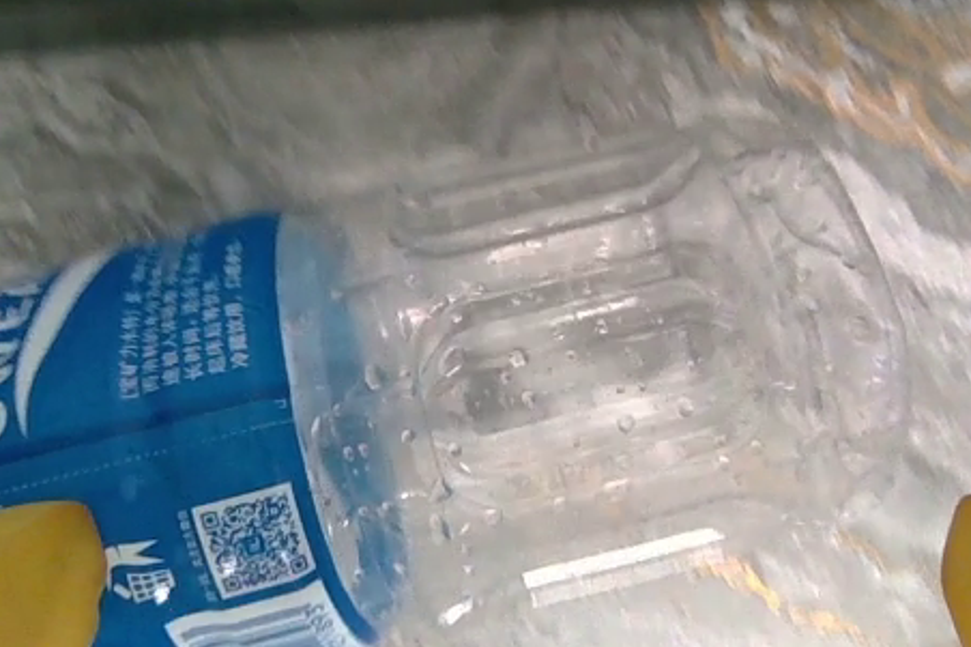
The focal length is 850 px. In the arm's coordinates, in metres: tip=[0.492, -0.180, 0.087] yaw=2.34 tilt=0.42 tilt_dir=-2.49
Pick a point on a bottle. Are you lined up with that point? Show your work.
Bottle: at (475, 392)
Spot straight below the gripper: (501, 409)
Error right in the image ≈ -0.005 m
Error up in the image ≈ 0.003 m
Image right, in the arm's axes = (cos(yaw), sin(yaw)) = (cos(2.34), sin(2.34)) = (-0.696, 0.718)
Image up, in the arm's axes = (-sin(yaw), cos(yaw)) = (-0.718, -0.696)
Move = error right × image right + error up × image up = -0.005 × (-0.696, 0.718) + 0.003 × (-0.718, -0.696) = (0.001, -0.006) m
New position = tip + move = (0.492, -0.180) + (0.001, -0.006) = (0.493, -0.186) m
Distance to move = √(0.001² + (-0.006)²) = 0.006 m
Lined up (within 0.02 m)? 0.006 < 0.02, so yes
